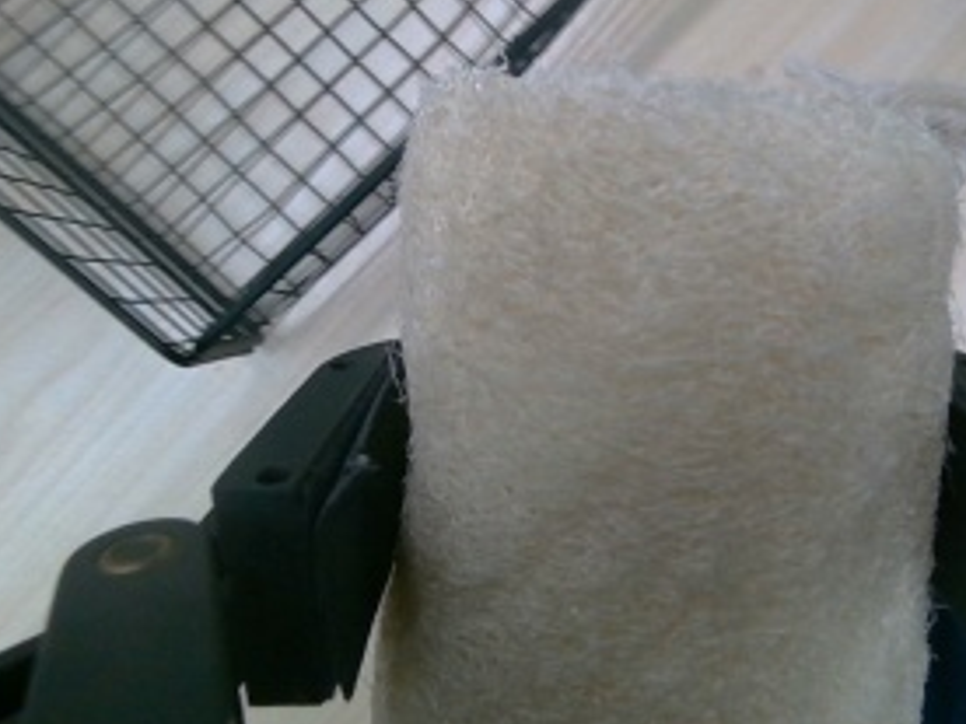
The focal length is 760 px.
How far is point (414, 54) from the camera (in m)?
0.24
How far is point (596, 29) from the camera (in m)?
0.26
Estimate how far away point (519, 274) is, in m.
0.07
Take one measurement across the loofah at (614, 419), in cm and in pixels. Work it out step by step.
Real size: about 5.5 cm
Edge pixels: (410, 409), (938, 435)
Size in the image = sqrt((938 - 410)^2 + (435 - 409)^2) = 529 px
